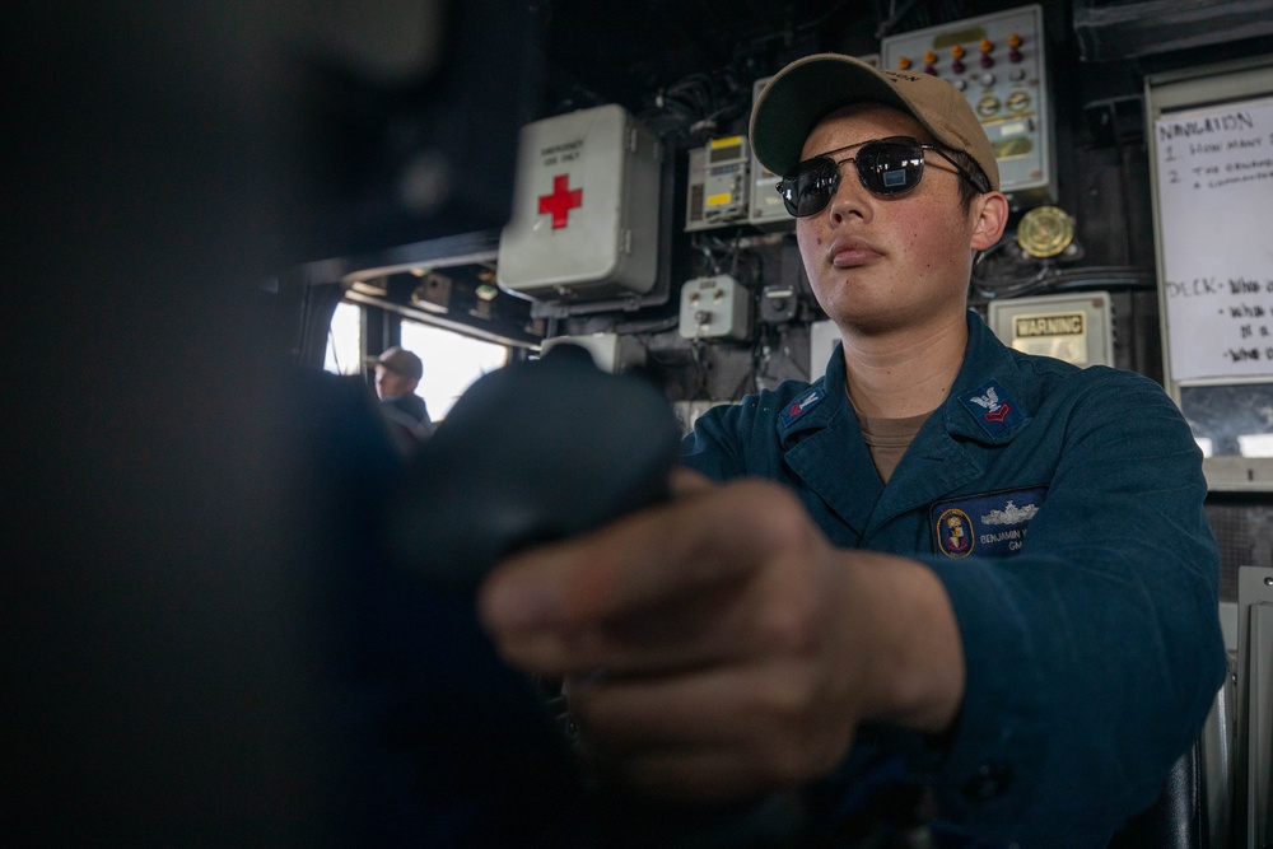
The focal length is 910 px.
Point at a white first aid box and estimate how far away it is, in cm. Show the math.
Pixel: (583, 209)
Edge pixels: (560, 298), (611, 105)
Size in the image = sqrt((611 - 560)^2 + (298 - 105)^2) = 200 px
True size: about 35.6 cm
Distance = focal length * true size / size in the image = 910 * 35.6 / 200 = 162.0 cm
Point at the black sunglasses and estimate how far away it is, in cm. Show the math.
Pixel: (872, 172)
Edge pixels: (778, 187), (984, 180)
Size in the image = sqrt((984 - 778)^2 + (187 - 180)^2) = 206 px
True size: about 17.1 cm
Distance = focal length * true size / size in the image = 910 * 17.1 / 206 = 75.5 cm
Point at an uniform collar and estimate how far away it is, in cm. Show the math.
Pixel: (961, 411)
Edge pixels: (778, 416), (1030, 388)
Size in the image = sqrt((1030 - 778)^2 + (416 - 388)^2) = 254 px
True size: about 19.8 cm
Distance = focal length * true size / size in the image = 910 * 19.8 / 254 = 70.9 cm
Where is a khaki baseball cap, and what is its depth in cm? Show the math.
Pixel: (858, 84)
Edge pixels: (756, 102), (980, 122)
Size in the image = sqrt((980 - 756)^2 + (122 - 102)^2) = 225 px
True size: about 19.2 cm
Distance = focal length * true size / size in the image = 910 * 19.2 / 225 = 77.7 cm
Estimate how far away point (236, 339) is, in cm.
25.3
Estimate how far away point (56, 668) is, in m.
0.236
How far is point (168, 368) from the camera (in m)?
0.244
